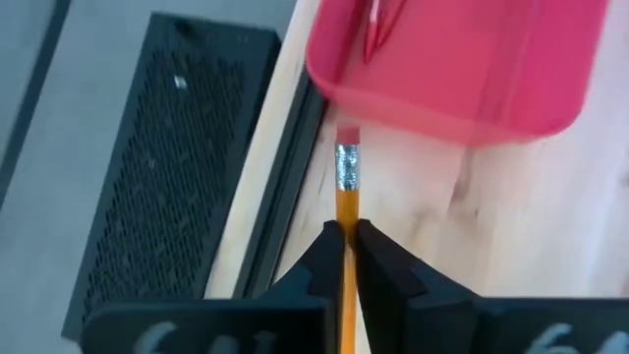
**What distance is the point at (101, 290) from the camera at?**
20.8 in.

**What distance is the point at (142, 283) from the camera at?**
20.3 in.

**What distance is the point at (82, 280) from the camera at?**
21.1 in.

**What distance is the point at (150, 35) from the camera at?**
21.9 in.

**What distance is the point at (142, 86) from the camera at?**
21.6 in.

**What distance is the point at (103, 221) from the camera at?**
21.3 in.

